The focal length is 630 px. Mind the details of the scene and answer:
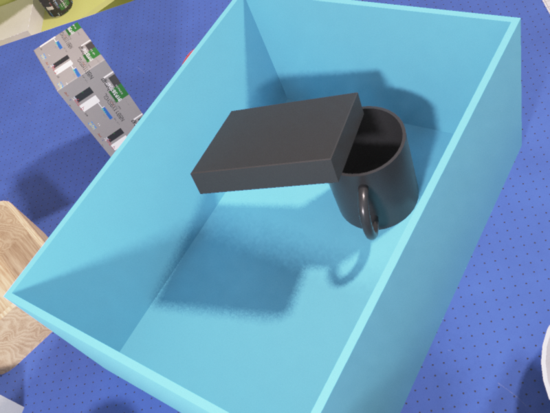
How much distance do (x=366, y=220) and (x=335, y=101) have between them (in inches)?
4.71

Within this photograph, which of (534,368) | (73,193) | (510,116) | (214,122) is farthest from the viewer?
(73,193)

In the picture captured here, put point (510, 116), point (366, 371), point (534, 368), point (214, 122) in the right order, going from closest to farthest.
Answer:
1. point (366, 371)
2. point (534, 368)
3. point (510, 116)
4. point (214, 122)

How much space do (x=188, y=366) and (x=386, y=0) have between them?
21.87 inches

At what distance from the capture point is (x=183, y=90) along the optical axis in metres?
0.649

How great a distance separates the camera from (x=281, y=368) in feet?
1.984

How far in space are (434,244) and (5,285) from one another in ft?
1.782

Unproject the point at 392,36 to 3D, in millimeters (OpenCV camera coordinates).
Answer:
(116, -168, 624)

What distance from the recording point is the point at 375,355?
17.94 inches

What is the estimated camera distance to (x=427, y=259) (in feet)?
1.631

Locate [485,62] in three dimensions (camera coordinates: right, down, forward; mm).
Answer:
(196, -134, 589)

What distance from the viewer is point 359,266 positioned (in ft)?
2.104

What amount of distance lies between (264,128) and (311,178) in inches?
3.61

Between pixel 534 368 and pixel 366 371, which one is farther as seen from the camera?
pixel 534 368

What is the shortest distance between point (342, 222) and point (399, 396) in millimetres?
206

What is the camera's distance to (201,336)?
65.2cm

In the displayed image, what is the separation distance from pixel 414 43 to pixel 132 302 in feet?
1.284

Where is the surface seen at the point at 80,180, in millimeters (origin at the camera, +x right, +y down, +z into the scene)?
(-262, -35, 853)

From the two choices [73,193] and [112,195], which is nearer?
[112,195]

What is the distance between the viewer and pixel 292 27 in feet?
2.269

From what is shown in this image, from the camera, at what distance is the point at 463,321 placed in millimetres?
578

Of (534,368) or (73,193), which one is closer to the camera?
(534,368)

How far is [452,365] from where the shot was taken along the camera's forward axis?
1.834 ft
